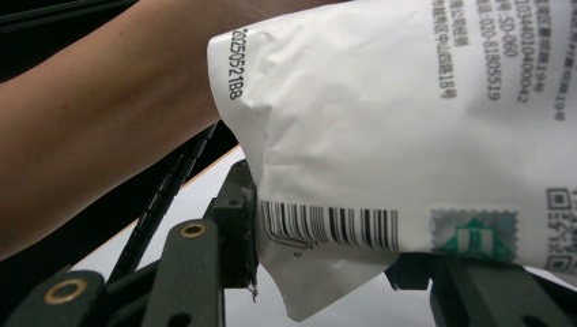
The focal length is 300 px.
1. Estimate depth: the white pouch at column 408, row 123. In millimetres, please.
That's 59 millimeters.
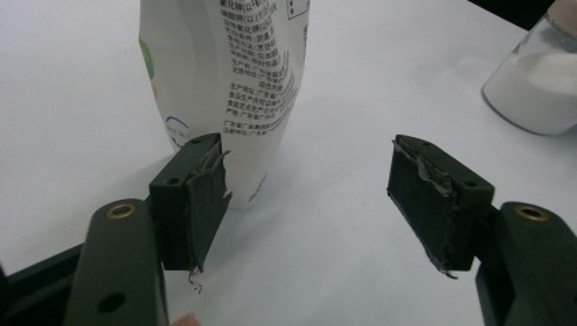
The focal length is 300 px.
2. Estimate depth: the pouch at column 225, row 87. In millimetres, please.
That's 102 millimeters.
